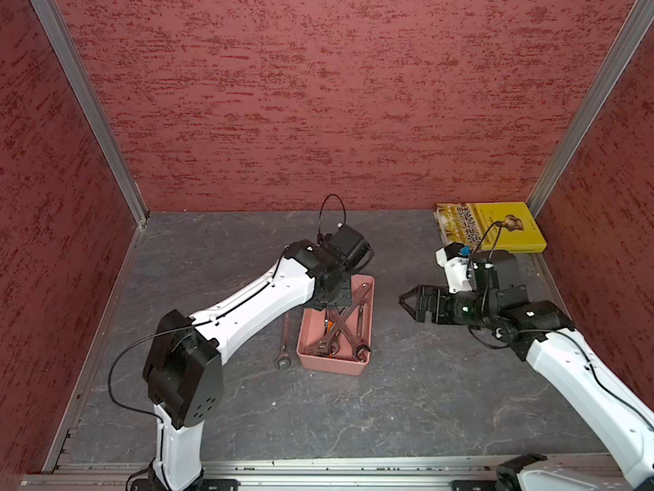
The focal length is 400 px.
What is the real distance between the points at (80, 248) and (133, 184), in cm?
27.7
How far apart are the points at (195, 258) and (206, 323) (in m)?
0.664
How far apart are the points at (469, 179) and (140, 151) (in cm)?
92.5
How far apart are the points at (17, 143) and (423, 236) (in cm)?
98.5
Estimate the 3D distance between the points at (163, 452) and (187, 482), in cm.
8.9
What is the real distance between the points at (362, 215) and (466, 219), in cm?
30.3
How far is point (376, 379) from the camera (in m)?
0.914
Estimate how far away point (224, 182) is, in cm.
118.4
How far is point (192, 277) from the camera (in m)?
1.095
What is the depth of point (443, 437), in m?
0.830
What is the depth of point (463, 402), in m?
0.886
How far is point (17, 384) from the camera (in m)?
0.758
